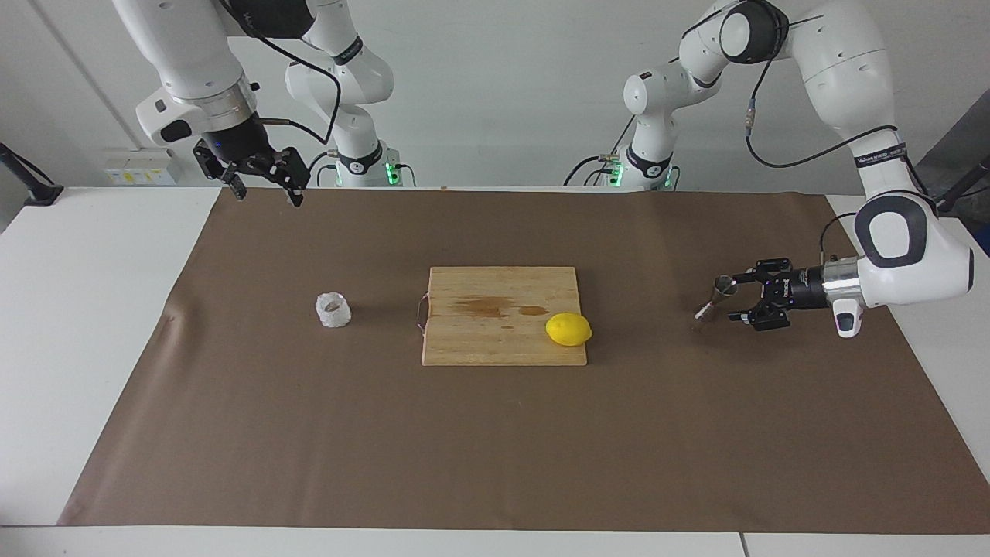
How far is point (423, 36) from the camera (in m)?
1.546
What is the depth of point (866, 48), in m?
0.705
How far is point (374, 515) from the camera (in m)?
0.793
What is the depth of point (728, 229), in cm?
117.3
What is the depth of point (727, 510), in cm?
80.3
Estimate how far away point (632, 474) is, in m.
0.838
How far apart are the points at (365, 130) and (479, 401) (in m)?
0.757
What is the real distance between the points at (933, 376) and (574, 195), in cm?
84.6
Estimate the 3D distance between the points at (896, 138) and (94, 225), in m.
1.686
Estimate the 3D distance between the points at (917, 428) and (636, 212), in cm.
70.4
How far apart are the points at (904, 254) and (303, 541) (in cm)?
103.2
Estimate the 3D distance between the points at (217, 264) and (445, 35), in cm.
100.2
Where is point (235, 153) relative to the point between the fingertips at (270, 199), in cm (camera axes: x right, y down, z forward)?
1.6, -3.7, -12.7
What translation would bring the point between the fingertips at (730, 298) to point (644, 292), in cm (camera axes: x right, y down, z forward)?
-13.1, -0.9, 12.6
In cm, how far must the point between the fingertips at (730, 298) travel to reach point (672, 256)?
20.7
